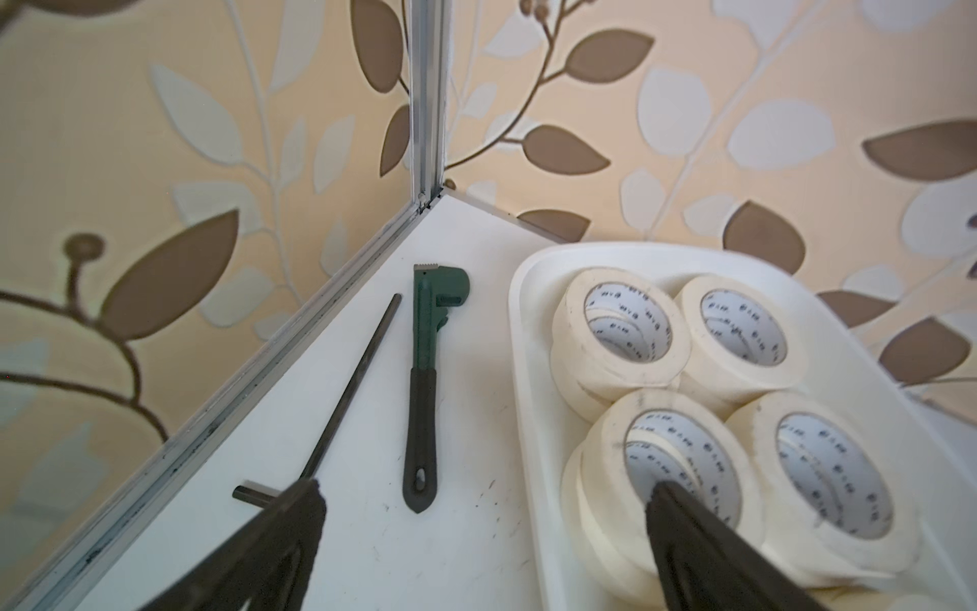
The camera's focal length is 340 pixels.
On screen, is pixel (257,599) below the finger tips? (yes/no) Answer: yes
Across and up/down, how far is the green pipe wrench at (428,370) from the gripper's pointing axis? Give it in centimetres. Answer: 5.2 centimeters left; 10.1 centimeters down
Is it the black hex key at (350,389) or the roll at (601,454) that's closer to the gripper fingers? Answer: the roll
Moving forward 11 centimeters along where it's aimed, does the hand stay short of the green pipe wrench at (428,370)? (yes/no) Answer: yes
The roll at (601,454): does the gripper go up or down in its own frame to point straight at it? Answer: down
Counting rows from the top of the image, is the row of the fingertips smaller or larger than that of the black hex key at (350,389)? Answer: larger
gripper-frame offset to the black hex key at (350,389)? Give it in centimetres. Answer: 11.8 centimeters left; 10.9 centimeters down; 17.1 centimeters forward
